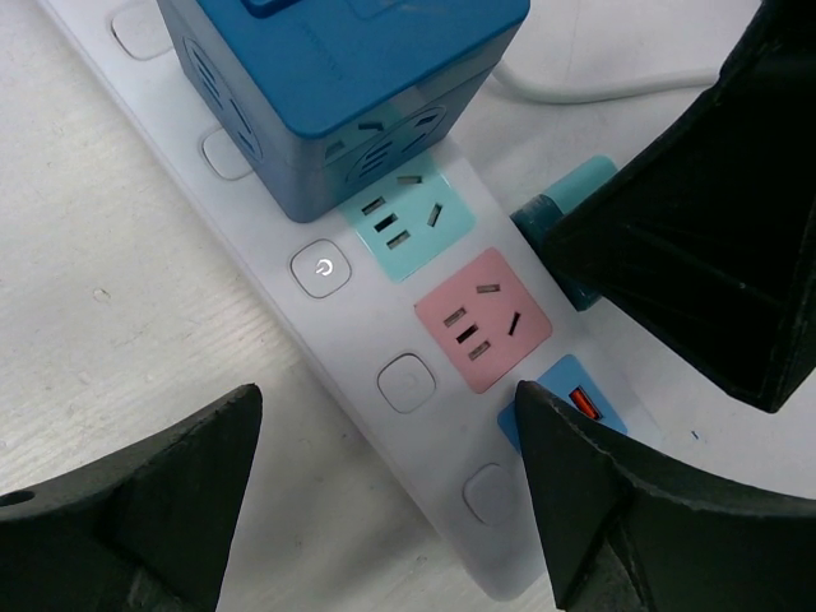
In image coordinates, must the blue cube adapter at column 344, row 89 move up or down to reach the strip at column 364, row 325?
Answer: Down.
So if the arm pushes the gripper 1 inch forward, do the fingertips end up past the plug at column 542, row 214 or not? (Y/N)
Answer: N.
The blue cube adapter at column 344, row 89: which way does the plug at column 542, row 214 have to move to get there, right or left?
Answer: Left.
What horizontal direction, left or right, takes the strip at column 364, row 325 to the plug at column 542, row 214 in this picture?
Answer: Right.
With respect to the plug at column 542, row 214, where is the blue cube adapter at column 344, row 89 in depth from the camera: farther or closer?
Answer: Closer.
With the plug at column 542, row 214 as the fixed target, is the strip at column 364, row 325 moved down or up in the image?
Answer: Up.
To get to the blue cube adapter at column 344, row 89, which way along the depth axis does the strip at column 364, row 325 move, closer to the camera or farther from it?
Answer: Closer.
